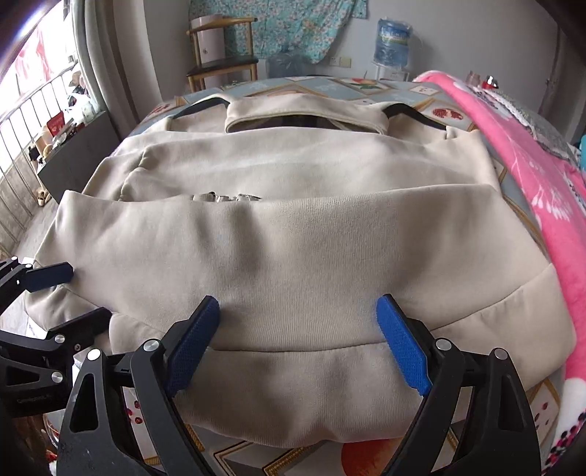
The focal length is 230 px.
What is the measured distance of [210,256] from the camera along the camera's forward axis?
120 millimetres

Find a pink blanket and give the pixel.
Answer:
(531, 176)

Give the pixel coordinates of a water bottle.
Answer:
(394, 40)

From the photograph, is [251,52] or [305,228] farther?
[251,52]

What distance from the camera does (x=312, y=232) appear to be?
116mm

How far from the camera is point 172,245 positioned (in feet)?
0.408

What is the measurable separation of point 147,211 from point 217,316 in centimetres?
9.8

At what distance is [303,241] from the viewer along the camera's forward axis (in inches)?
4.58

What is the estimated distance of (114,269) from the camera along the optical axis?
120mm

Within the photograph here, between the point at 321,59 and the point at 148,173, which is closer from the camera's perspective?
the point at 148,173

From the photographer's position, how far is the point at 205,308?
103mm

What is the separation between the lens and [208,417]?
0.082 meters

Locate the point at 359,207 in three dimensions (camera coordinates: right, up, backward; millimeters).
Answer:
(32, 18, -115)

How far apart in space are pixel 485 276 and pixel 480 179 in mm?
124

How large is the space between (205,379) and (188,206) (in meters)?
0.104

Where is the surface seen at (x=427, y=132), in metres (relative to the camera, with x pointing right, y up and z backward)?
(0.175, 0.147, -0.243)

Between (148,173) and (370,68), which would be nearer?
(148,173)

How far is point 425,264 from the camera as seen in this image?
0.115 meters

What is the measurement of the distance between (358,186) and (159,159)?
0.203 m
